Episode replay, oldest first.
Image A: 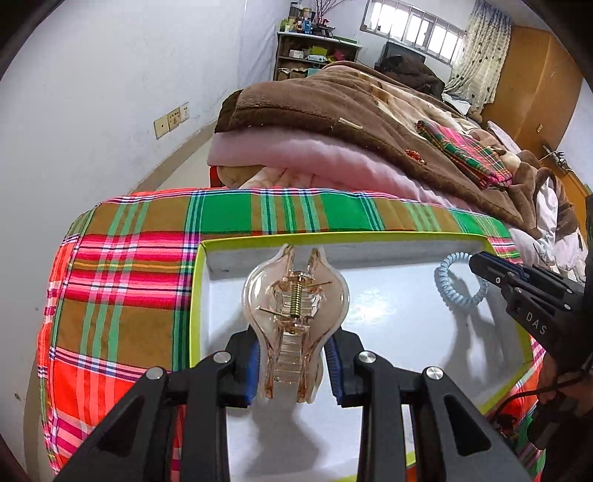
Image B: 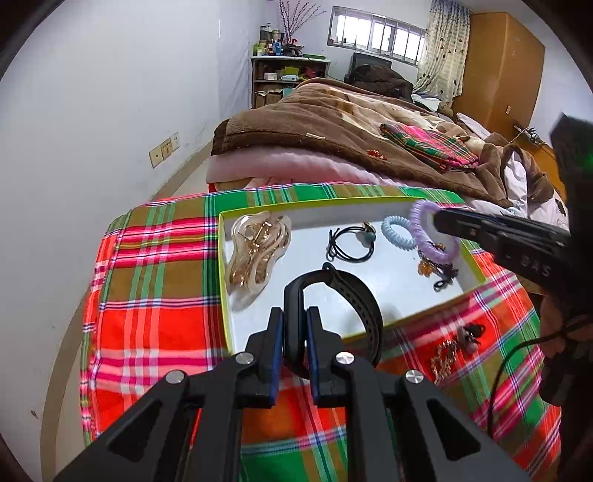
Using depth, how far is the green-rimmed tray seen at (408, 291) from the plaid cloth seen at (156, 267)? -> Approximately 10.5 in
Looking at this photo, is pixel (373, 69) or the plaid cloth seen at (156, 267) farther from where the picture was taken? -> Pixel (373, 69)
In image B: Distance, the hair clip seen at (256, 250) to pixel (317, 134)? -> Approximately 14.4 in
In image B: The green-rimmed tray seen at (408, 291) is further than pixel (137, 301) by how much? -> Approximately 1.3 in
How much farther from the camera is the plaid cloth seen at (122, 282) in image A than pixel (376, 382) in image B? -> 3.0 in
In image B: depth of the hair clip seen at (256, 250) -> Approximately 7.4 in
